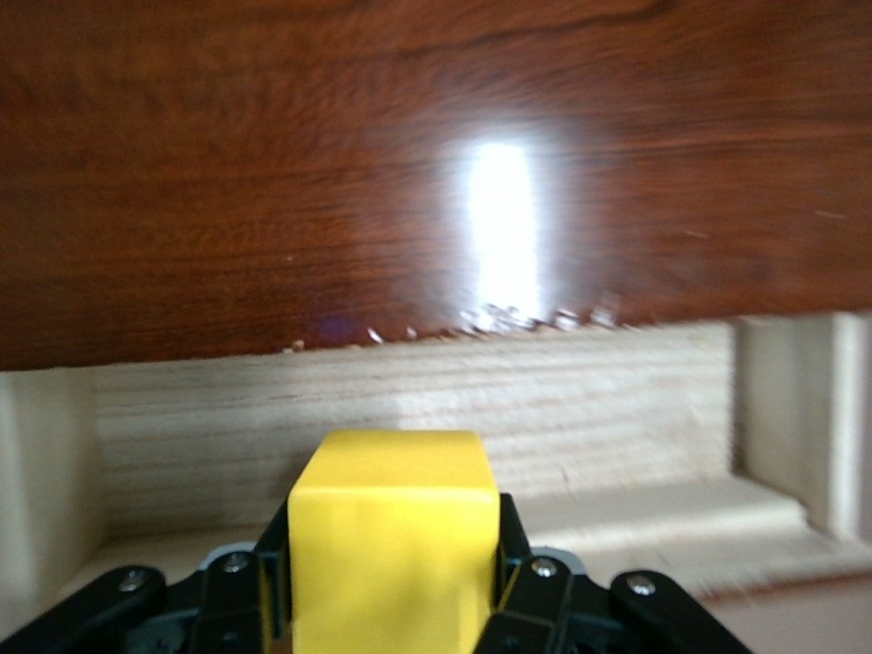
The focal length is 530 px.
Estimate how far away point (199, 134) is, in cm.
13.7
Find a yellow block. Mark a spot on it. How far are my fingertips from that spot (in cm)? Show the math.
Where the fingertips would meet: at (404, 521), depth ≈ 16.4 cm
Yellow block: at (394, 538), depth ≈ 12.8 cm
Ahead = object depth - fingertip depth = 12.8 - 16.4 = -3.6 cm
Right of the fingertips ≈ 0.0 cm
Down from the fingertips ≈ -0.9 cm
Straight-line distance = sqrt(ahead^2 + right^2 + down^2) = sqrt((-3.6)^2 + 0.0^2 + (-0.9)^2) = 3.7 cm
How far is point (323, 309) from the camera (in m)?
0.14
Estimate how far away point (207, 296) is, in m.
0.14
